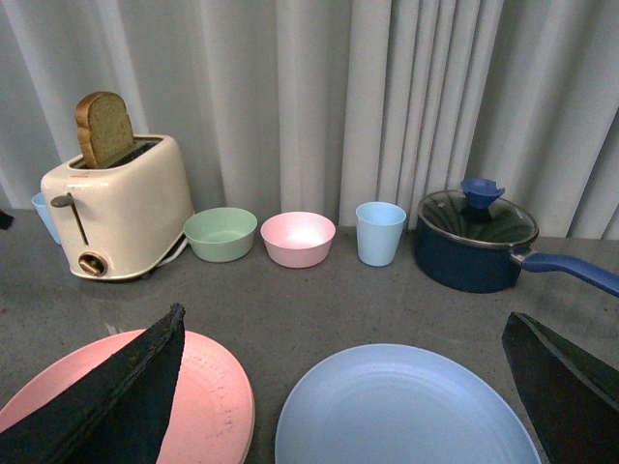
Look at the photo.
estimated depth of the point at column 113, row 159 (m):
0.555
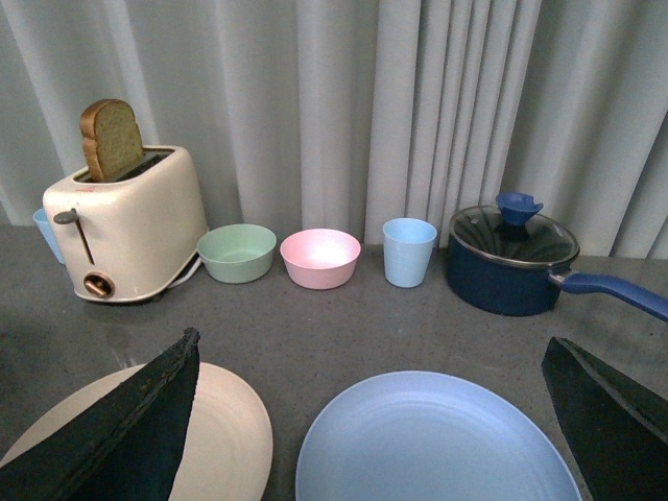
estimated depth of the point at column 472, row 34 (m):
0.517
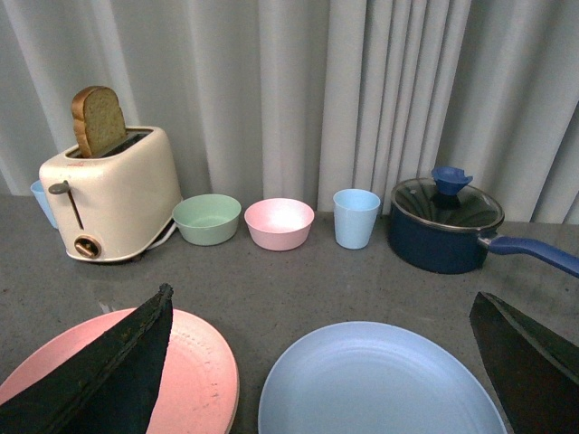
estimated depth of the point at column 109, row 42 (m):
0.574
